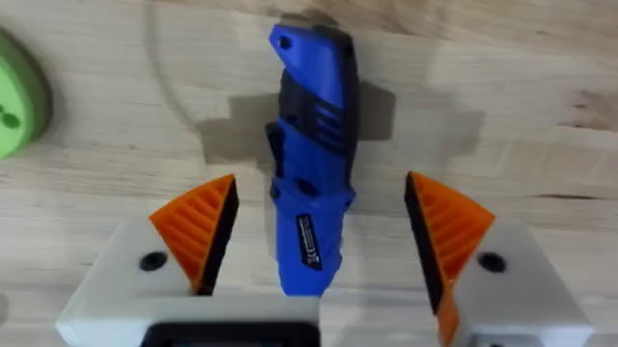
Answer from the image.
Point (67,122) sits 22.5 centimeters from the camera.
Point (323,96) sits 18.6 centimeters from the camera.
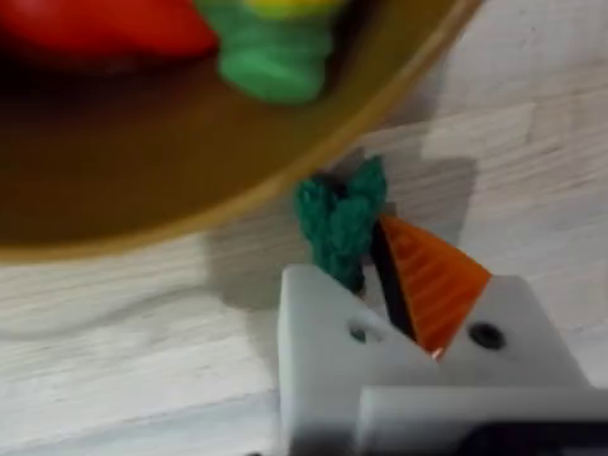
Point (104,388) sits 20.3 centimeters from the camera.
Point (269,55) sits 7.7 centimeters from the camera.
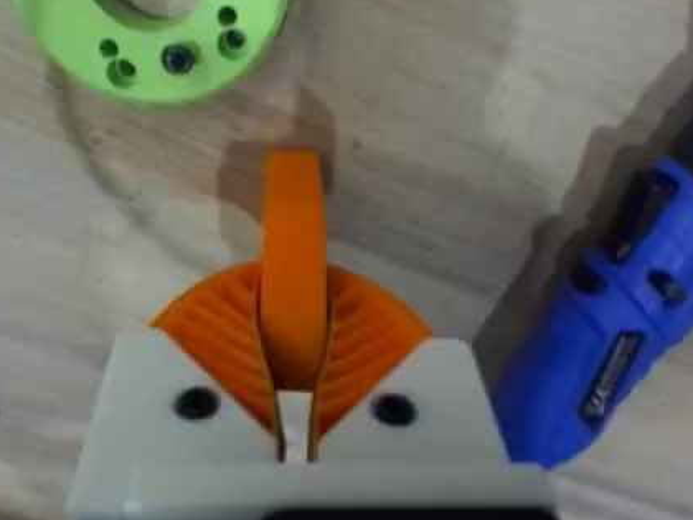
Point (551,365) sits 25.2 centimeters from the camera.
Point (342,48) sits 21.1 centimeters from the camera.
